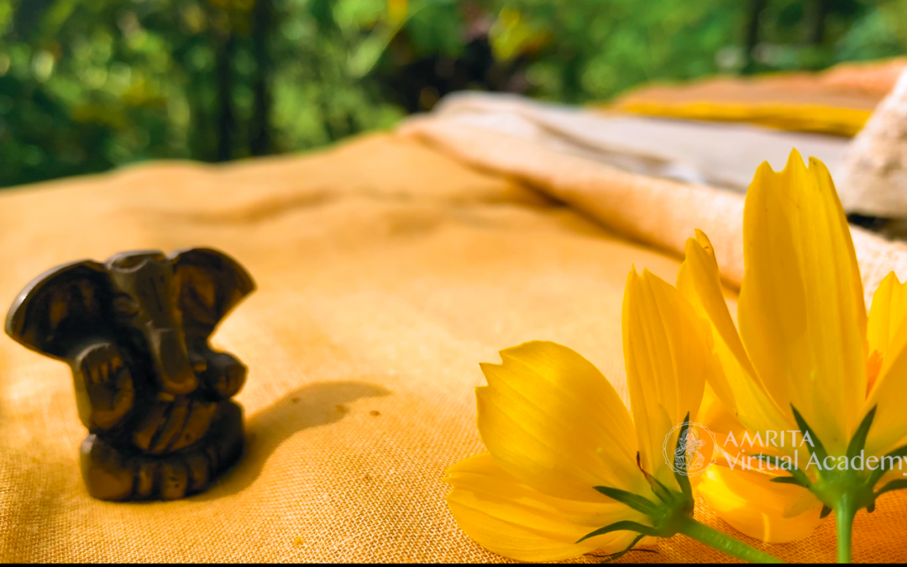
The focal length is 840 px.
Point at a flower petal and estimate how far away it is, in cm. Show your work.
Location: (803, 297)
Opposite edges: (792, 154), (832, 453)
Size in pixels = √((832 - 792)² + (453 - 154)²) = 302 px
True size ≈ 2.9 cm
Distance from the camera = focal length · true size / size in pixels = 840 · 2.9 / 302 = 8.1 cm
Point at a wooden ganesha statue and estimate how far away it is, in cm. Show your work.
Location: (144, 364)
Opposite edges: (110, 258), (184, 496)
Size in pixels = √((184 - 110)² + (496 - 258)²) = 249 px
True size ≈ 3.5 cm
Distance from the camera = focal length · true size / size in pixels = 840 · 3.5 / 249 = 11.8 cm
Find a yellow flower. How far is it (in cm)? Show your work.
Location: (586, 438)
Opposite edges: (488, 547), (700, 318)
Size in pixels = √((700 - 488)² + (547 - 318)²) = 312 px
True size ≈ 3.1 cm
Distance from the camera = focal length · true size / size in pixels = 840 · 3.1 / 312 = 8.3 cm
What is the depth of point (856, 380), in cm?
8.1
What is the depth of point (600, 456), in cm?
8.5
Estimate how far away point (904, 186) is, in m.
0.162
